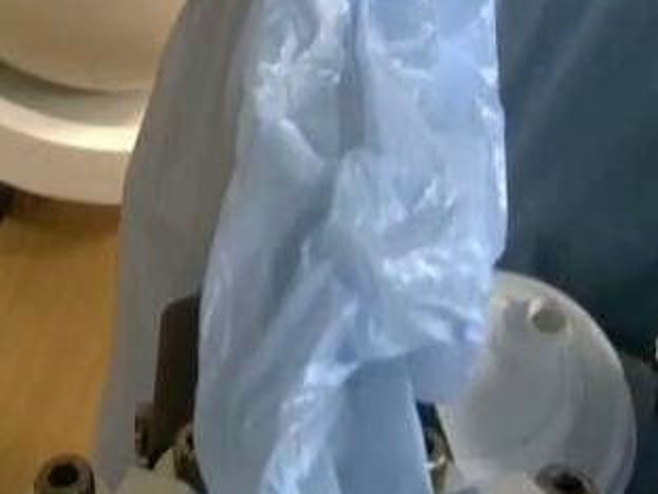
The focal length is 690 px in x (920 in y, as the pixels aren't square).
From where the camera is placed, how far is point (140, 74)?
16.17 inches

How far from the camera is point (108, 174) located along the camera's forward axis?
0.44m

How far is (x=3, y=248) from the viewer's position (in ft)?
1.59

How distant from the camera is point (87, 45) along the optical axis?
1.250 feet

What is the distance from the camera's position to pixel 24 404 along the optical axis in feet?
1.45

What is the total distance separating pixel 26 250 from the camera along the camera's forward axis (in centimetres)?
49.0

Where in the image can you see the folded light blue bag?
(336,305)

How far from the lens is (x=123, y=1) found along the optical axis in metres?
0.36

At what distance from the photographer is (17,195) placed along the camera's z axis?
506mm
